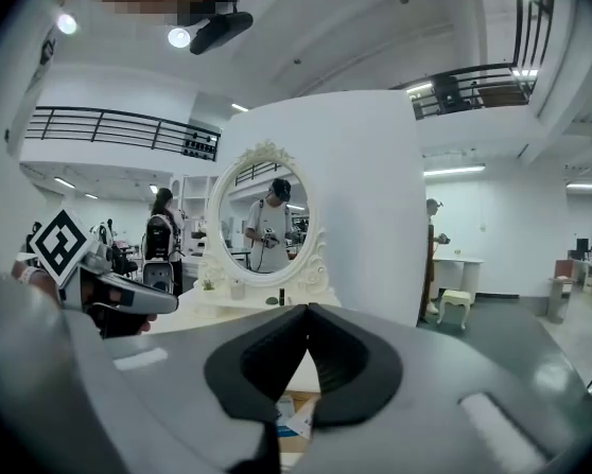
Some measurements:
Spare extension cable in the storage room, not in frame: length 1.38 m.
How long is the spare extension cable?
1.38 m

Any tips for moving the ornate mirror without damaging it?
Hold it by the solid parts of the frame with both hands, keeping pressure off the glass and the carved trim.

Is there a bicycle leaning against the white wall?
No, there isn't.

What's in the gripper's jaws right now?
Nothing, as far as I can see.

Depth to pixel (439, 286), please.
~1.950 m

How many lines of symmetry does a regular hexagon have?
A regular hexagon has six lines of symmetry.

Pixel (408, 285) is less than 0.43 m from camera, true? Return a boolean.
false

depth from camera for the curved white partition wall near (366, 197)
~0.837 m

